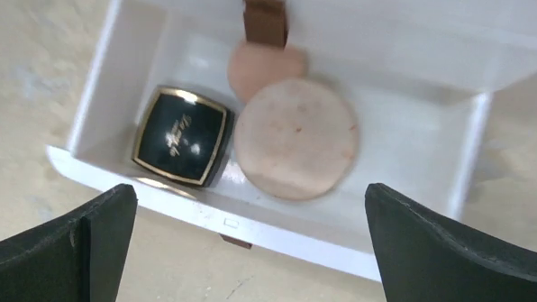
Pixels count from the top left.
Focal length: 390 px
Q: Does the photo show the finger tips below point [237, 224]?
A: no
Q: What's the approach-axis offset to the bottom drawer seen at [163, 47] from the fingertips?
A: 19.7 cm
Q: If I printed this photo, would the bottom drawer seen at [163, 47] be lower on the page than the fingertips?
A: no
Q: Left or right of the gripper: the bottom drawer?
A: left
